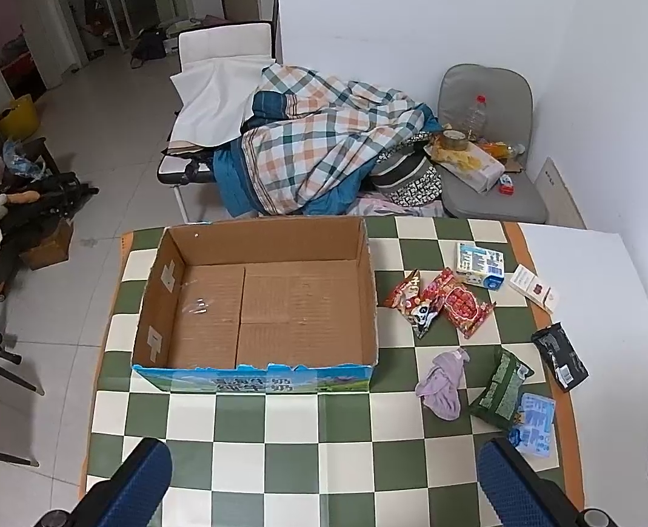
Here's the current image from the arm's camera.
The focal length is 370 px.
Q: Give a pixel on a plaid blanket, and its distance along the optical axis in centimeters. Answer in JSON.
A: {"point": [322, 155], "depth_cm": 112.9}
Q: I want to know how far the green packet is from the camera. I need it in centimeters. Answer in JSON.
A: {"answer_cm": 48.4}
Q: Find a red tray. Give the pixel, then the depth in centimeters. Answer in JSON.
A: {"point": null, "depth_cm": null}
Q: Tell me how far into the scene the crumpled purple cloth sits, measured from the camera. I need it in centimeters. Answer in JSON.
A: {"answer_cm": 49.0}
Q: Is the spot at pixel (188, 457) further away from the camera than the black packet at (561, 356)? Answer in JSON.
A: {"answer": false}
